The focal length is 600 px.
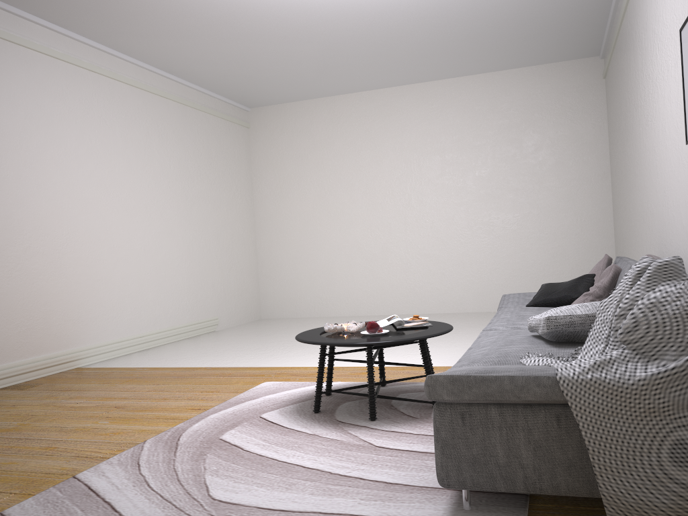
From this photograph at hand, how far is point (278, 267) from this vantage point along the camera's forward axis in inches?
355

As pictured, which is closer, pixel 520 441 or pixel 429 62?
pixel 520 441

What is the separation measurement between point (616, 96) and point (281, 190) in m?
4.77

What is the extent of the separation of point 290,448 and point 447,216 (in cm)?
579

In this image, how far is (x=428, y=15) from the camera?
5888 mm

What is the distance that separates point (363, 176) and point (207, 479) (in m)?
6.46

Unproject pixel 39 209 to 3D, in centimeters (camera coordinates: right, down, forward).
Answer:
(-292, -43, 529)

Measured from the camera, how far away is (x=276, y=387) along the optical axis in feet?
13.6

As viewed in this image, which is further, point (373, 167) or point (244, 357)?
point (373, 167)

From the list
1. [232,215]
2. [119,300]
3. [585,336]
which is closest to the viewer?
[585,336]

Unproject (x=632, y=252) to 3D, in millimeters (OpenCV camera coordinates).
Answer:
(2615, -56, 5878)

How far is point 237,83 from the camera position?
25.4ft

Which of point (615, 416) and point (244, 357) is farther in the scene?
point (244, 357)

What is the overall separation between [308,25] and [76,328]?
370cm

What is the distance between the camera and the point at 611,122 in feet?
23.5

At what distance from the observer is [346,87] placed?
324 inches

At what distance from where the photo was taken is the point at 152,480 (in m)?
2.51

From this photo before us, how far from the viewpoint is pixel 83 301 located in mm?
5723

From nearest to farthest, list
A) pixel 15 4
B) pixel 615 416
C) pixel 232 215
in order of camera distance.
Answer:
pixel 615 416 < pixel 15 4 < pixel 232 215

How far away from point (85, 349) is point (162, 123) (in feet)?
9.25

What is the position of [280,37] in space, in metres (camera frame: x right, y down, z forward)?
(-0.91, -2.31, 6.23)

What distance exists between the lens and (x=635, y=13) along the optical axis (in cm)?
476

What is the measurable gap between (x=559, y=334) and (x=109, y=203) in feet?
16.6
